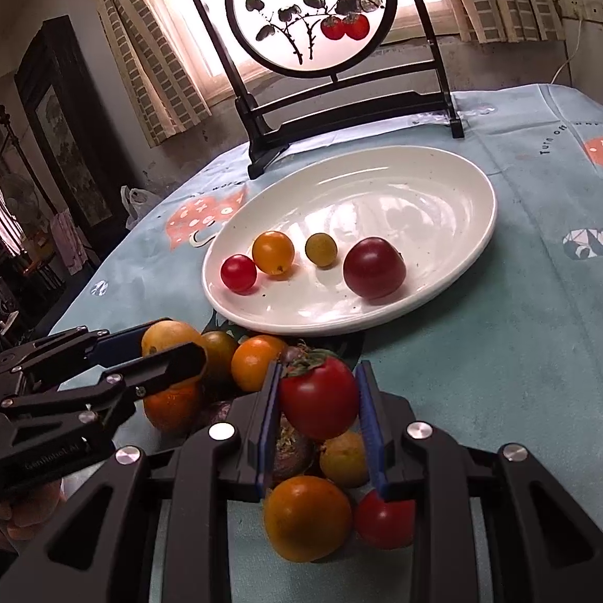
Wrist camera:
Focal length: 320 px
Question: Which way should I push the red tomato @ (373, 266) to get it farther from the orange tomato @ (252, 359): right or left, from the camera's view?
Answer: Right

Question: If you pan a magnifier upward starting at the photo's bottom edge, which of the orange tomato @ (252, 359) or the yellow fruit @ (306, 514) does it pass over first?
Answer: The yellow fruit

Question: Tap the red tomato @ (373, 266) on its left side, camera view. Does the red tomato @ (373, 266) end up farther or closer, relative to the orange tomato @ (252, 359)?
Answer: Farther

